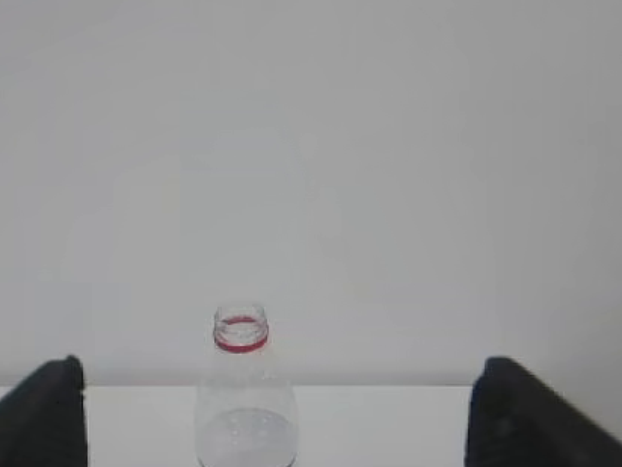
* **range to the spot at pixel (421, 241) (cm):** 63.8
* **far object the spot at pixel (557, 159) vs the spot at pixel (263, 333):** spot at pixel (557, 159)
* **camera-nearest of the spot at pixel (319, 43) and the spot at pixel (500, 278):** spot at pixel (319, 43)
* **dist the spot at pixel (557, 159) to the spot at pixel (500, 278) (cm):** 11.7
* **straight-line distance the spot at pixel (263, 333) to the spot at pixel (319, 43) (cm):** 24.7
* **measured depth of the spot at pixel (526, 219) (cm):** 62.8
